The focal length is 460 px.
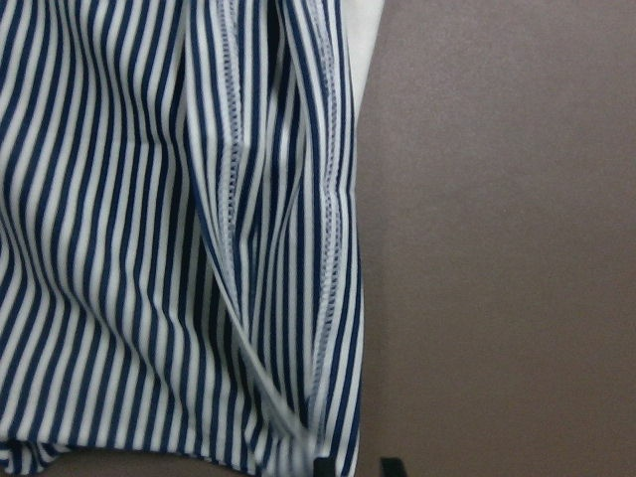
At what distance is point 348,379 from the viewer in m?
0.175

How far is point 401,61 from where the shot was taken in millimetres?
215

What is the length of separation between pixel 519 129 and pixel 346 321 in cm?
12.6

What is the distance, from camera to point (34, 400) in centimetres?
17.7

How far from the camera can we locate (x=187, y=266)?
0.187 m

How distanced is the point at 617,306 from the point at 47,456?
0.253m

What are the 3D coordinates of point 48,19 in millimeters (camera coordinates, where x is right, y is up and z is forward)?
(-115, 93, 194)

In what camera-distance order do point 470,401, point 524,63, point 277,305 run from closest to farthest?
point 277,305 → point 470,401 → point 524,63

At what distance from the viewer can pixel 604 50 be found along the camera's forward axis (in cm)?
22.7

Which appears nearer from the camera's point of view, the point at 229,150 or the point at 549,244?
the point at 229,150

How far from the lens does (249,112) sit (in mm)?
177

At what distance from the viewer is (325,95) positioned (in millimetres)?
176

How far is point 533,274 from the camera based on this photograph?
0.210m

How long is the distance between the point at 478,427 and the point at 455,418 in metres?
0.011

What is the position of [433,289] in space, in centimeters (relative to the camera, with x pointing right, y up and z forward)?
(5.1, -2.4, 20.5)

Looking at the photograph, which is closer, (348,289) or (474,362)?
(348,289)

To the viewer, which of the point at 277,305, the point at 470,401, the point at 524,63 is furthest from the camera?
the point at 524,63

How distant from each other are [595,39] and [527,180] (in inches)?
3.27

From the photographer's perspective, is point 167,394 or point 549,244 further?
point 549,244

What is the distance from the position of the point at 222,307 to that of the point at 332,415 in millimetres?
60

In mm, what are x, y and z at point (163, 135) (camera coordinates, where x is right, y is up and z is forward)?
(-64, 42, 188)

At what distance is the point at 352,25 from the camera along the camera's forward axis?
0.207 meters

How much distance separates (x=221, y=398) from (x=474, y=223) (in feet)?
0.439
